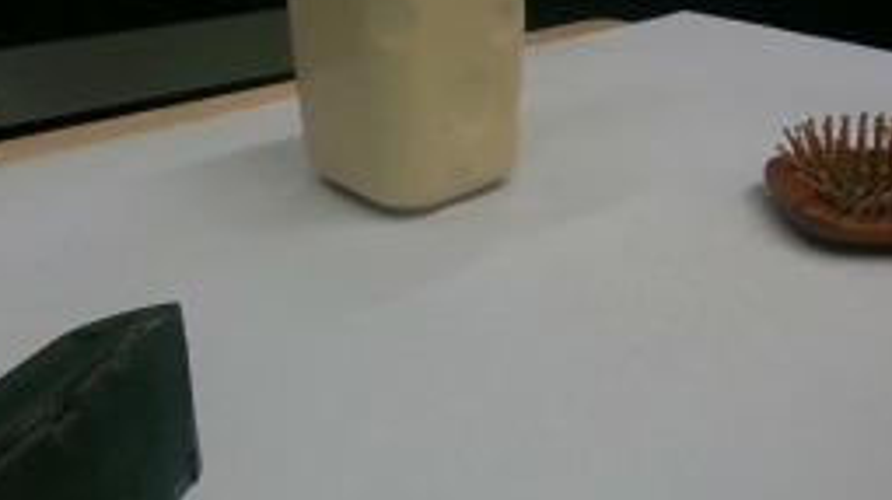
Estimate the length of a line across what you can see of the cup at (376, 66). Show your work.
Real size ≈ 9.8 cm
Edges: (295, 66), (519, 66)
Size in the image = 519 - 295 = 224 px
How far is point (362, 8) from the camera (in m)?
0.291
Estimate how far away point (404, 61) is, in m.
0.296
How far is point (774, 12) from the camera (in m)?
1.229
